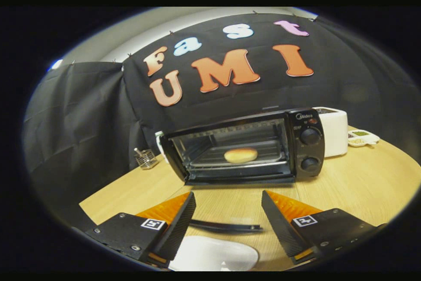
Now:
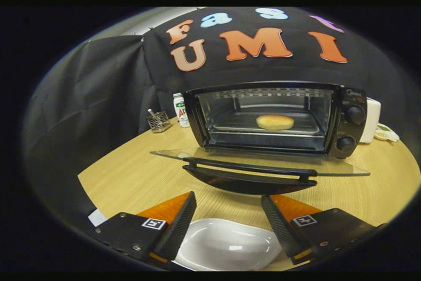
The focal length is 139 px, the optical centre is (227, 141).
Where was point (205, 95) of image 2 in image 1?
[178, 137]
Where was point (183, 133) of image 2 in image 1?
[168, 170]
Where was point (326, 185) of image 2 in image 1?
hidden
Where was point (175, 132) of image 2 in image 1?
[162, 168]
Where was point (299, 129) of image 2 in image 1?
[264, 158]
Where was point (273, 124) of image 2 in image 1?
[237, 158]
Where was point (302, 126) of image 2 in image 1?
[268, 154]
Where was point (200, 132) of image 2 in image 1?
[179, 170]
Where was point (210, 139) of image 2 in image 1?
[190, 175]
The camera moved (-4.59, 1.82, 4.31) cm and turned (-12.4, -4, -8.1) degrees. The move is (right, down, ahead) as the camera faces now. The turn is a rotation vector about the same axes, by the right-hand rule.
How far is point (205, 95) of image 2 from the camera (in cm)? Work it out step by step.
In image 1: (178, 137)
Lens distortion: too large to triangulate
Estimated depth ≈ 29.7 cm
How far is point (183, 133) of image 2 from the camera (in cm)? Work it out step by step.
In image 1: (168, 170)
Lens distortion: too large to triangulate
Estimated depth ≈ 58.3 cm
